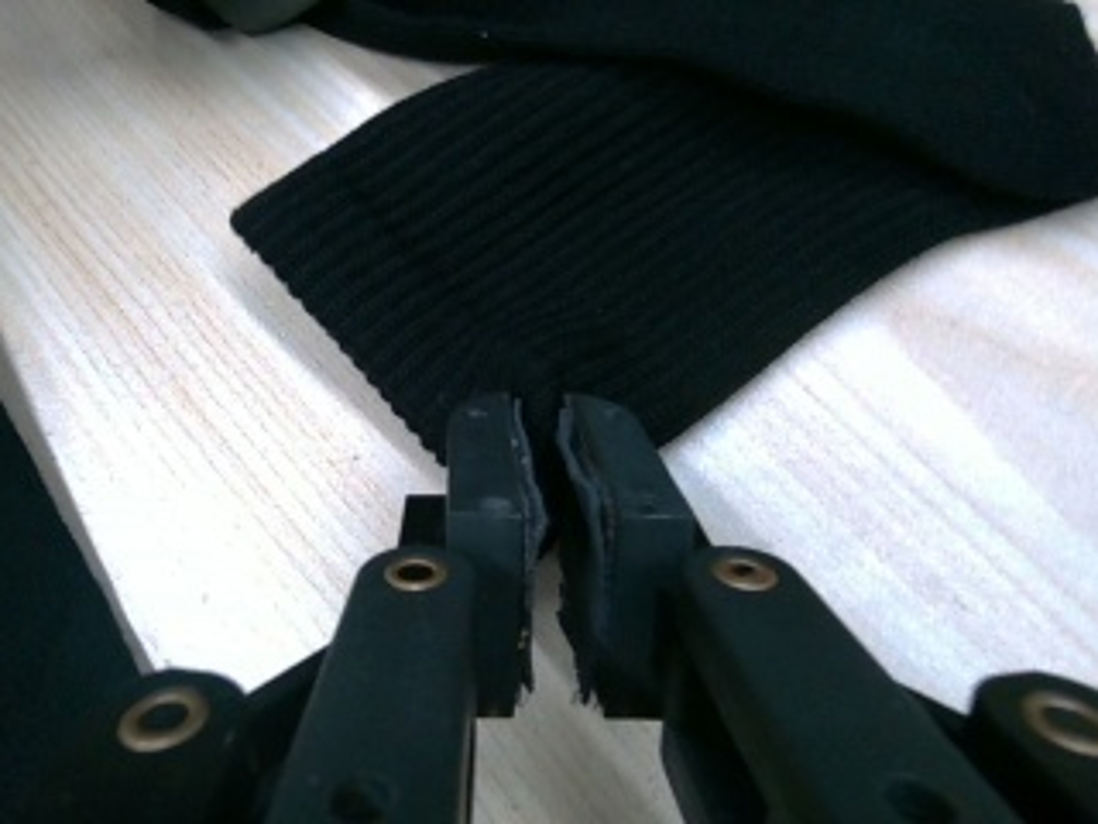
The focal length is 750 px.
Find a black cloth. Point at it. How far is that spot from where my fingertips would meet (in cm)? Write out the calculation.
Where the fingertips would meet: pixel (531, 455), depth ≈ 11.2 cm
Black cloth: pixel (602, 218), depth ≈ 10.9 cm
Ahead = object depth − fingertip depth = 10.9 − 11.2 = -0.3 cm
Right of the fingertips ≈ 1.0 cm
Down from the fingertips ≈ -3.5 cm
Distance = √(ahead² + right² + down²) = √((-0.3)² + 1.0² + (-3.5)²) = 3.7 cm
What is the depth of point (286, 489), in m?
0.119
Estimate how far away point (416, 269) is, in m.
0.105
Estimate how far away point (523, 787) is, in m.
0.102
